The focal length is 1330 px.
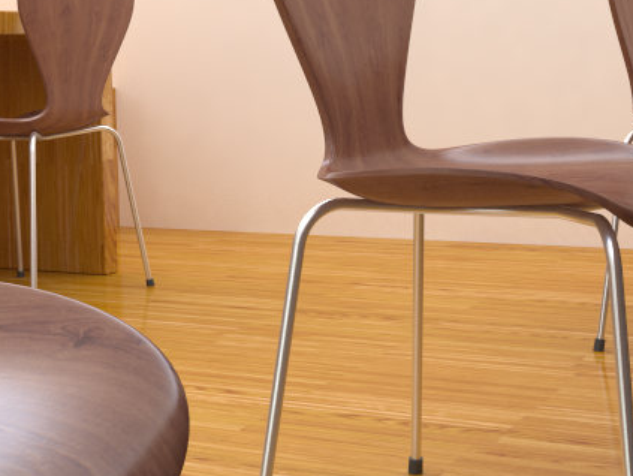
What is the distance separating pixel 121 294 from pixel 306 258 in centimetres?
59

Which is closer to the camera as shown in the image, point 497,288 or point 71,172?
point 497,288

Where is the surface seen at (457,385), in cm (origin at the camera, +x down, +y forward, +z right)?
(22, 202, 21)

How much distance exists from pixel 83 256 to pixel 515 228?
1.11 meters

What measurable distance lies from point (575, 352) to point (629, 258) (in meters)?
1.01

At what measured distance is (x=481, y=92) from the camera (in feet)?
11.2

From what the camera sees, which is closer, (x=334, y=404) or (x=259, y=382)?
(x=334, y=404)

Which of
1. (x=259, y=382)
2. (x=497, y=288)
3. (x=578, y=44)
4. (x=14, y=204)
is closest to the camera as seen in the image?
(x=259, y=382)

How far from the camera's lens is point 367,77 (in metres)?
1.37

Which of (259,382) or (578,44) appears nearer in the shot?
(259,382)

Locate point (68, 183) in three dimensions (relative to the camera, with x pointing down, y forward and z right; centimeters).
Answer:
(-13, 310, -58)

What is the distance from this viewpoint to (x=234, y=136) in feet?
12.4

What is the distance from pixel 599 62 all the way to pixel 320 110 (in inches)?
84.7

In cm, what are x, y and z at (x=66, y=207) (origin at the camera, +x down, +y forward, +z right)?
(-7, 311, -59)

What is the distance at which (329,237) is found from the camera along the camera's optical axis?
364cm

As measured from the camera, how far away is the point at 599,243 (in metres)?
3.35

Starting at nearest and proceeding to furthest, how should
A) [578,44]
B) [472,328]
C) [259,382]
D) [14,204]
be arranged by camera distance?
[259,382]
[472,328]
[14,204]
[578,44]

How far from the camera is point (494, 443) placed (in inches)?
67.8

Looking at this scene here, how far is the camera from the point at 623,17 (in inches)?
87.8

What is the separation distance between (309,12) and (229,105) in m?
2.52

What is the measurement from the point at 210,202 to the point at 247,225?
136mm

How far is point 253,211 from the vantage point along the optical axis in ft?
12.4

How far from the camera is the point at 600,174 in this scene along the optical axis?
4.46ft
